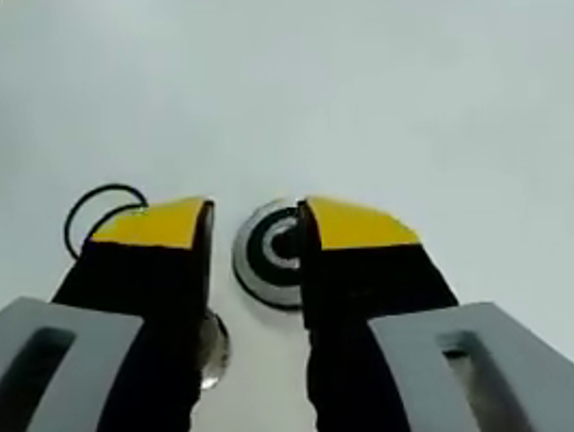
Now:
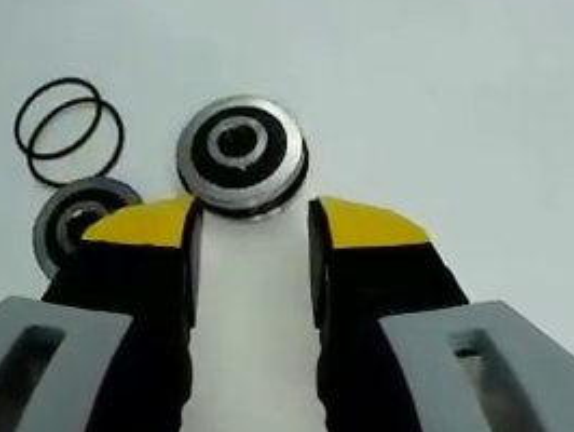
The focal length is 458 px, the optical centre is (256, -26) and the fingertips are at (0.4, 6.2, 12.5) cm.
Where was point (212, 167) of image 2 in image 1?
[262, 265]
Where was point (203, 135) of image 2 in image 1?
[256, 236]
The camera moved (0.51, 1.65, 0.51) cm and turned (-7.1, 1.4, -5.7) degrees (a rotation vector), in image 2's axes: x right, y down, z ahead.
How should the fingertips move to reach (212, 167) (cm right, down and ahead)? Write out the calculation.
In image 1: (262, 265)
Lens distortion: too large to triangulate
Depth by eye ≈ 13.4 cm
Right of the camera ≈ -1.4 cm
Down from the camera ≈ 6.0 cm
From the fingertips = (right, down, depth) − fingertips = (-1.4, 6.0, 13.4) − (0.4, 6.2, 12.5) = (-1.8, -0.2, 0.9) cm
Between the fingers? maybe
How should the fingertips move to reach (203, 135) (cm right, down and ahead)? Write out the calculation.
In image 1: (256, 236)
Lens distortion: too large to triangulate
Depth by eye ≈ 14.5 cm
Right of the camera ≈ -1.7 cm
Down from the camera ≈ 5.3 cm
From the fingertips = (right, down, depth) − fingertips = (-1.7, 5.3, 14.5) − (0.4, 6.2, 12.5) = (-2.1, -0.9, 2.0) cm
Between the fingers? no
